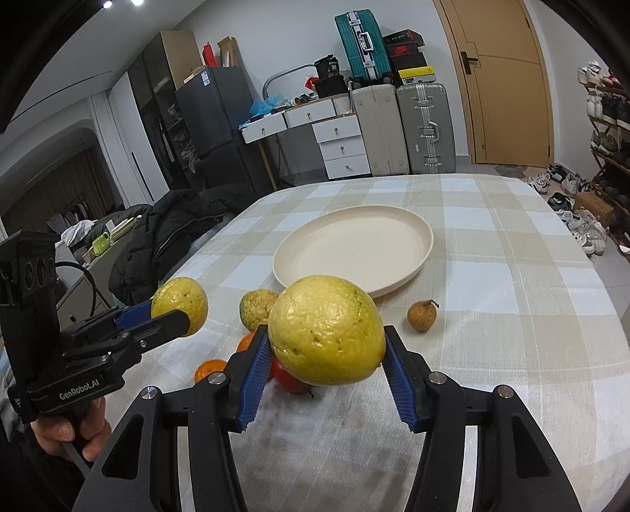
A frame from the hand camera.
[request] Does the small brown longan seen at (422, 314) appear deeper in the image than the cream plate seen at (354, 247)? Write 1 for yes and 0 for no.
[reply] 0
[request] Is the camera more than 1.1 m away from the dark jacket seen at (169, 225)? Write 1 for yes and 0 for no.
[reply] 0
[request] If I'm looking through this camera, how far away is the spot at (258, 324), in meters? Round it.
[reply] The spot at (258, 324) is at a depth of 0.21 m.
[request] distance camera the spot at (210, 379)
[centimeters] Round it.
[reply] The camera sees the spot at (210, 379) at a depth of 7 cm.
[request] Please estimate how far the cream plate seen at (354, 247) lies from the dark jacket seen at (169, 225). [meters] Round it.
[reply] Going straight from the cream plate seen at (354, 247) to the dark jacket seen at (169, 225) covers 0.68 m.
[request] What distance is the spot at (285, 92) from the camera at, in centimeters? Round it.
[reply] Seen from the camera, the spot at (285, 92) lies at a depth of 175 cm.
